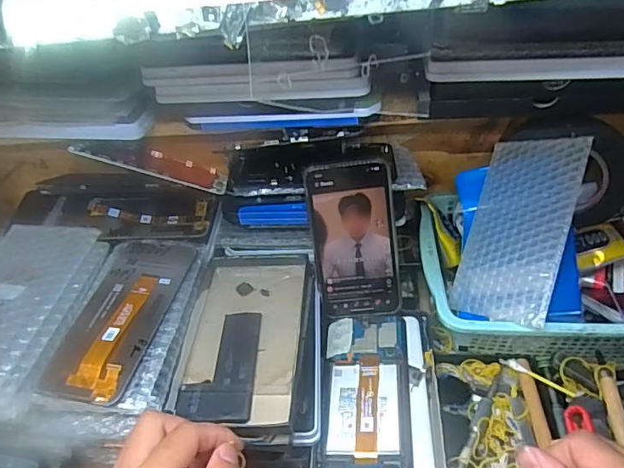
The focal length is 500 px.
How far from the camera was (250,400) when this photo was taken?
380 millimetres

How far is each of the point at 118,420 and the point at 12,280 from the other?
0.500 feet

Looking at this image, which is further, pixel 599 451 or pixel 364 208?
pixel 364 208

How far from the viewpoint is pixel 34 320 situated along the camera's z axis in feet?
1.246

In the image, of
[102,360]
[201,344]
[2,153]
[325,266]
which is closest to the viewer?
[102,360]

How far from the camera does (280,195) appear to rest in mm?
465

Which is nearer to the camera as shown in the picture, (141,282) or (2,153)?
(141,282)

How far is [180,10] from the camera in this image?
19.1cm

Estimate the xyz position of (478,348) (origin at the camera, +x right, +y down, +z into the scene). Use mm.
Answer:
(151, 104, 460)

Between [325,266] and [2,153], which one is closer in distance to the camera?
[325,266]

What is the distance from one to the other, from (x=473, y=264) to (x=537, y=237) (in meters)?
0.059

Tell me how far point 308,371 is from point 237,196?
0.555ft

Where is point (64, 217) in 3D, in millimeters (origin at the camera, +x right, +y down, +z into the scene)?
(-246, -16, 491)

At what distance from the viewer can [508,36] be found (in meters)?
0.394

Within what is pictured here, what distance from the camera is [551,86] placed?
0.391m

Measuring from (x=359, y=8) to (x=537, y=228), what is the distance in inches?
12.06

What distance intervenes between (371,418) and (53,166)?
43.2 cm

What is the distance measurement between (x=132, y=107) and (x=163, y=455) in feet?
0.924

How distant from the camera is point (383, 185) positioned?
0.443 meters

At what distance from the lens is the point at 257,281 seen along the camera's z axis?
18.63 inches

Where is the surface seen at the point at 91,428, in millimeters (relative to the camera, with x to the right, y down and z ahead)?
(-162, 143, 364)

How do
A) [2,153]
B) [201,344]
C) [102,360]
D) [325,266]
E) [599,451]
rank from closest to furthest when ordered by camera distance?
[599,451], [102,360], [201,344], [325,266], [2,153]

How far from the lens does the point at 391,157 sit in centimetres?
48.9
